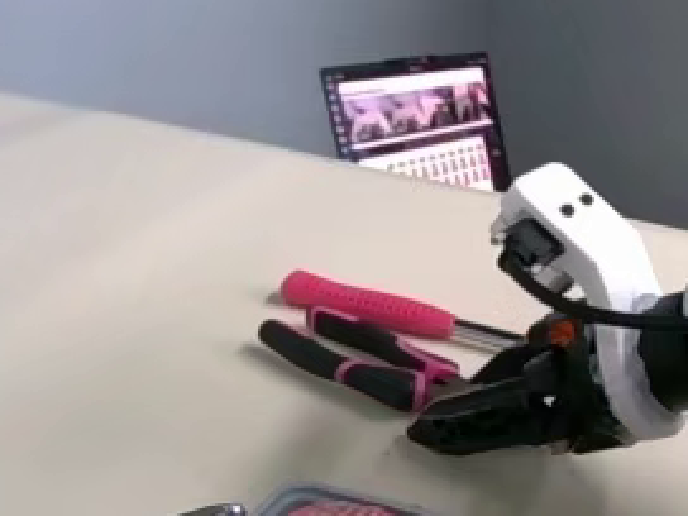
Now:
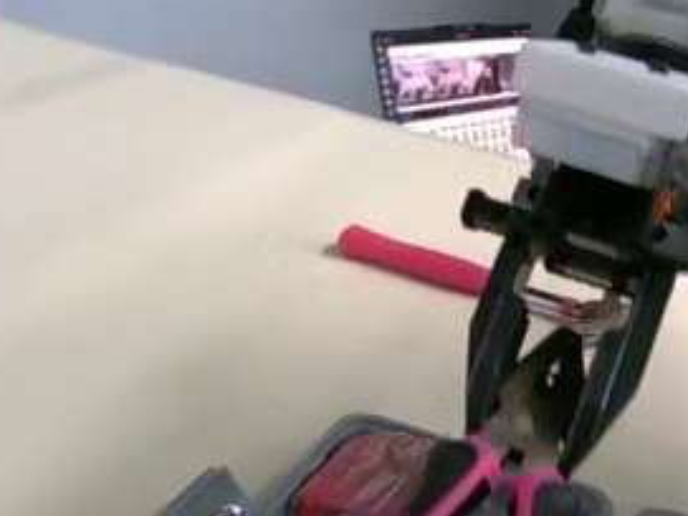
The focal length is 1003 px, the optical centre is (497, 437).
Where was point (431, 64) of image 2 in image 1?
[384, 99]
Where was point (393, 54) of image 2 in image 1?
[344, 90]
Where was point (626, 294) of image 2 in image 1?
moved
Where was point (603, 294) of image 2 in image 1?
moved
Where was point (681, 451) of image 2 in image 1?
[658, 500]
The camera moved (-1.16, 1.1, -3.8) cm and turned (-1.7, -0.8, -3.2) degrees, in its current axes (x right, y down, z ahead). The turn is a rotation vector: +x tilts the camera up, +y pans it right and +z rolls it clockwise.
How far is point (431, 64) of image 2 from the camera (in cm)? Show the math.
Match in image 1: (384, 99)
Lens distortion: small
Corrected for the turn = (384, 99) rotated by (1.7, 0.8, 3.2) degrees = (417, 61)
Shift in x = 417 - 431 = -14 px
Pixels from centre = 417 - 497 = -80 px
Depth = (focal length · move right - pixels from centre · move ahead) / shift = (1003 · (-1.16) - (-80) · (-3.8)) / (-14) = (-1163.48 - 304) / (-14) = -1467.48 / (-14) = 104.8 cm
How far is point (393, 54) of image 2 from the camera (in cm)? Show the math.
Match in image 1: (344, 90)
Lens distortion: small
Corrected for the turn = (344, 90) rotated by (1.7, 0.8, 3.2) degrees = (377, 49)
Shift in x = 377 - 393 = -16 px
Pixels from centre = 377 - 497 = -120 px
Depth = (focal length · move right - pixels from centre · move ahead) / shift = (1003 · (-1.16) - (-120) · (-3.8)) / (-16) = (-1163.48 - 456) / (-16) = -1619.48 / (-16) = 101.2 cm
